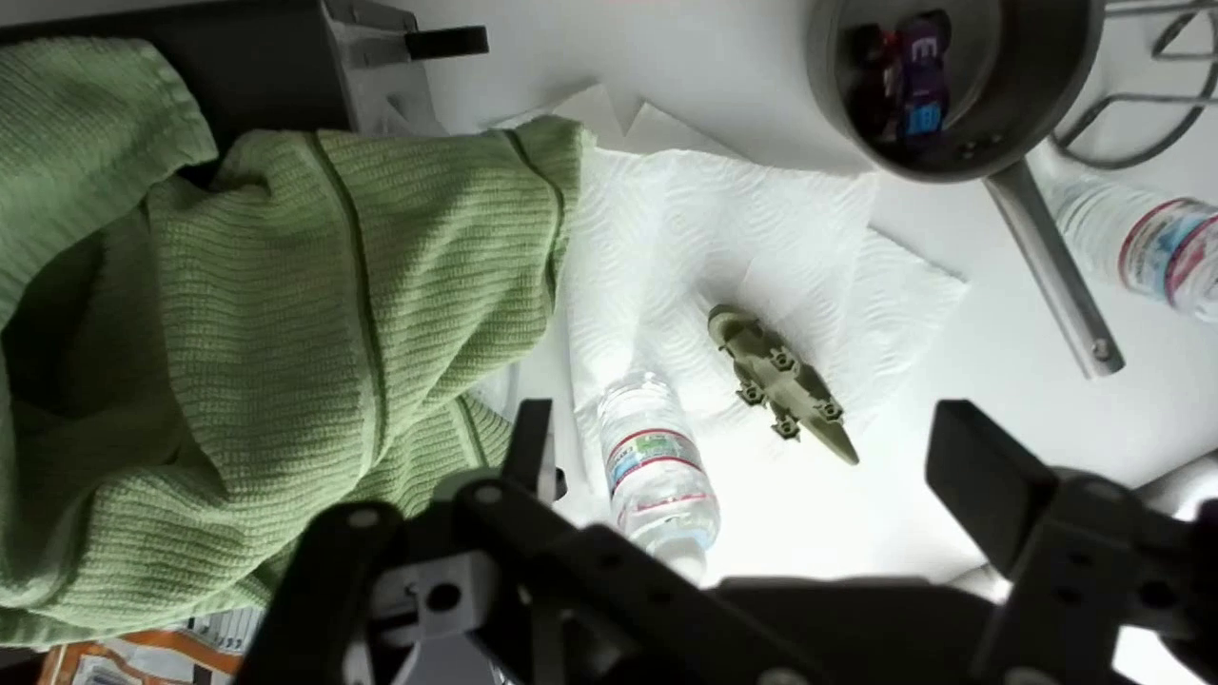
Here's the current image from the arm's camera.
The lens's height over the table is 0.50 m.
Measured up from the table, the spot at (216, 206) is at 0.24 m.
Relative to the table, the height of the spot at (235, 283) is 0.26 m.
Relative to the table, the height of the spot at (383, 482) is 0.25 m.
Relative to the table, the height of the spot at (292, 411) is 0.28 m.
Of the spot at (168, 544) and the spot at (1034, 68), the spot at (1034, 68) is lower.
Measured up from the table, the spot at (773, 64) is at 0.00 m.
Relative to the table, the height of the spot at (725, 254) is 0.02 m.
